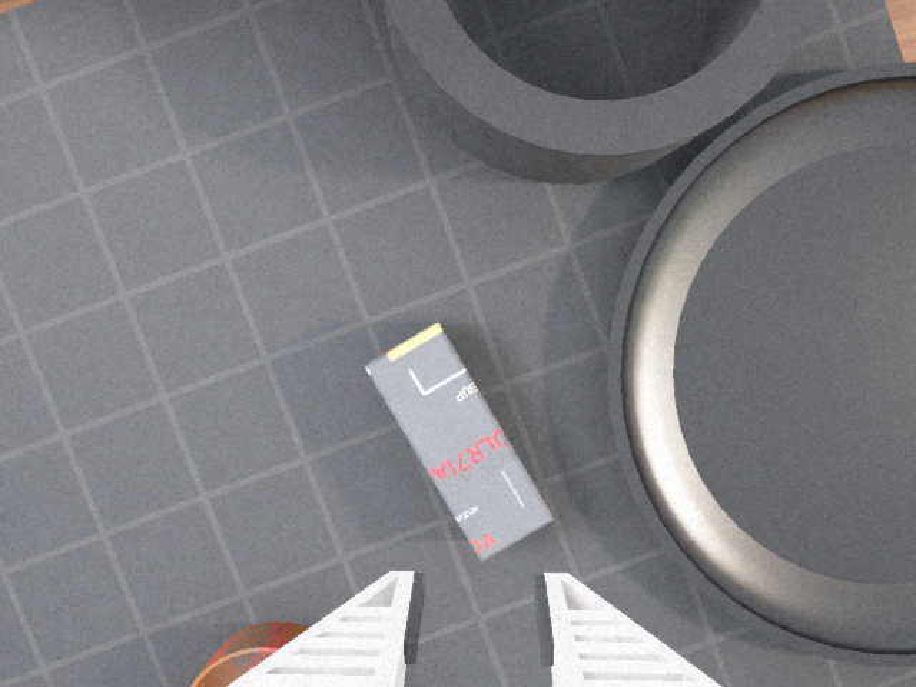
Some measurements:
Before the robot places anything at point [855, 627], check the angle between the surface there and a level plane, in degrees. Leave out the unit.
26
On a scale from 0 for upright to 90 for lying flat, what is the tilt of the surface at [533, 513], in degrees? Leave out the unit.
90
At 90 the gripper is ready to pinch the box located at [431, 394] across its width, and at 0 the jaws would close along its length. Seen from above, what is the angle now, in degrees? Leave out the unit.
59
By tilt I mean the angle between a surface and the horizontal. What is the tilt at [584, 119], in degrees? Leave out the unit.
0
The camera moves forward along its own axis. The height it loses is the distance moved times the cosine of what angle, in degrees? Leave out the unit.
4
